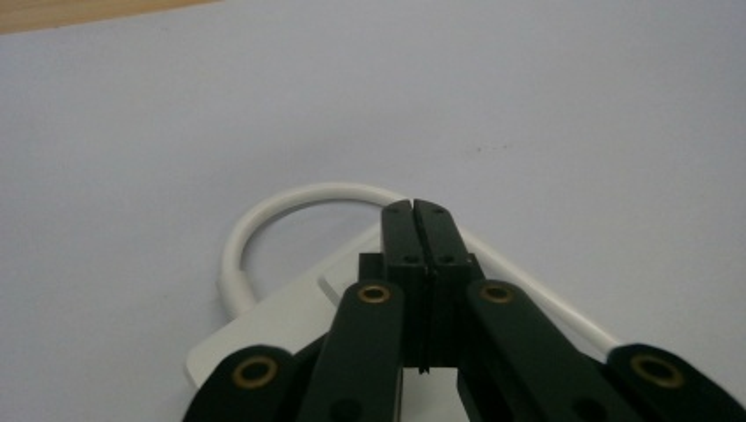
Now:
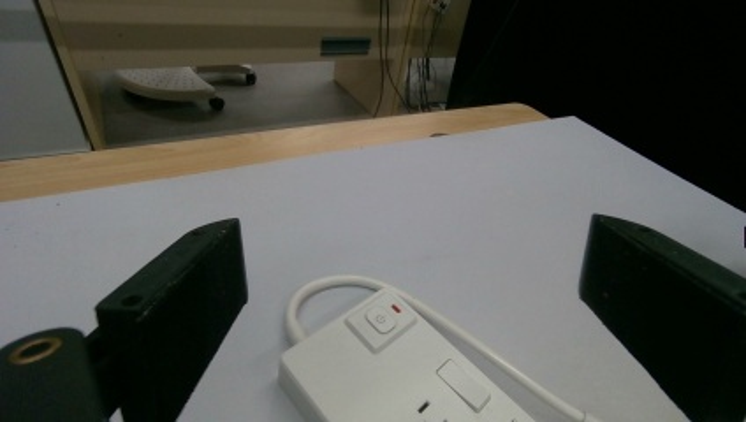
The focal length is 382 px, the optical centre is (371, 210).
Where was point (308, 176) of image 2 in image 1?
[282, 24]
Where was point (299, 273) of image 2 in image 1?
[256, 182]
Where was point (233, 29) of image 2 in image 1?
out of view
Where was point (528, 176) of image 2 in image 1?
[632, 15]
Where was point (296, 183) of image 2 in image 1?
[262, 35]
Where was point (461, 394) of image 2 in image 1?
out of view
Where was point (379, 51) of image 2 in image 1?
out of view
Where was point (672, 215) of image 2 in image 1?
out of view
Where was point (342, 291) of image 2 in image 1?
[326, 210]
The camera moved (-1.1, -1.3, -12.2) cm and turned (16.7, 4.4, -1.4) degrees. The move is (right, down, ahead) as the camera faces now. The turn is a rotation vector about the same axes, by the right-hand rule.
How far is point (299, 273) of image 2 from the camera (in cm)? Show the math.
Same point in image 1: (256, 182)
Lens distortion: small
Corrected for the turn = (256, 182) rotated by (-16.7, -4.4, 1.4) degrees = (220, 292)
Disparity in x = 220 − 299 = -79 px
Pixels from centre = 220 − 371 = -151 px
Depth = (focal length × move right − pixels from centre × move ahead) ÷ disparity = (382 × (-1.1) − (-151) × (-12.2)) ÷ (-79) = (-420.2 − 1842.2) ÷ (-79) = -2262.4 ÷ (-79) = 28.6 cm
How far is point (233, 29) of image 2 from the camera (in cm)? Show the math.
Same point in image 1: out of view, so can't triangulate
Depth by eye ≈ 125.3 cm
